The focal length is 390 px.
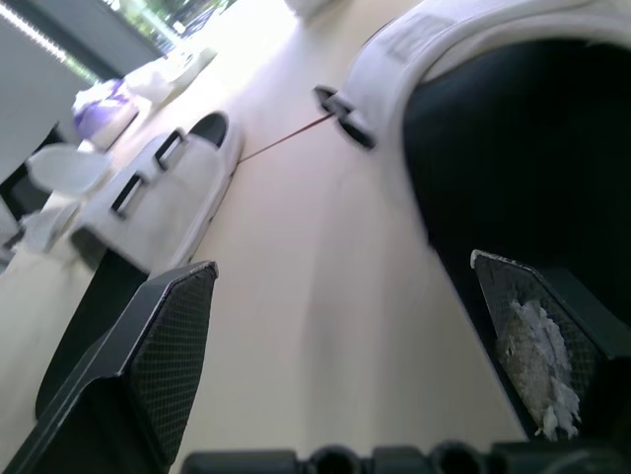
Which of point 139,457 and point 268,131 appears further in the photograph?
point 268,131

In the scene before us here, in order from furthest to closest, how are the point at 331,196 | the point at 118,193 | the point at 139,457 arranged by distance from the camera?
the point at 118,193
the point at 331,196
the point at 139,457

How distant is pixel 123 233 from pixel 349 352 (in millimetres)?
211

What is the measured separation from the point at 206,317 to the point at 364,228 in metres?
0.094

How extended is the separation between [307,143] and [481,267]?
17.6 cm

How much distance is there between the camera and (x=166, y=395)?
6.8 centimetres

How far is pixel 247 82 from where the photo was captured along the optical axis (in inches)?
17.33

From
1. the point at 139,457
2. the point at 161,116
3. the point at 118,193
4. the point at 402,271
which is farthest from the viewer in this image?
the point at 161,116

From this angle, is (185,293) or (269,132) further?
(269,132)

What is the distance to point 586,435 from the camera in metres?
0.062

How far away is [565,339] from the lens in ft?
0.214

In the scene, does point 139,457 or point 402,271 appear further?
point 402,271

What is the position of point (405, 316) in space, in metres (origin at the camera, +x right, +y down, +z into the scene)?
(0.032, 0.028, 0.139)

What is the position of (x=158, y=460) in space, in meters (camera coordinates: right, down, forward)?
(-0.027, 0.038, 0.065)

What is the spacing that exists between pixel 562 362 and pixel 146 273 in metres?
0.275

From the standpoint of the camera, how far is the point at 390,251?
0.516 ft

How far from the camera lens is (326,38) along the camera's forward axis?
1.206ft

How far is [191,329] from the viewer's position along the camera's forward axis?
3.21 inches

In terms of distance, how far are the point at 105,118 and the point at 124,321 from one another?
0.810 metres

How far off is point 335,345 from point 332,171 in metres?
0.100

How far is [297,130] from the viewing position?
282 mm

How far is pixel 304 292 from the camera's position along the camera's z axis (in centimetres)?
17.7

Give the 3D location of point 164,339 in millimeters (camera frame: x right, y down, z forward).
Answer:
(-27, 18, 68)
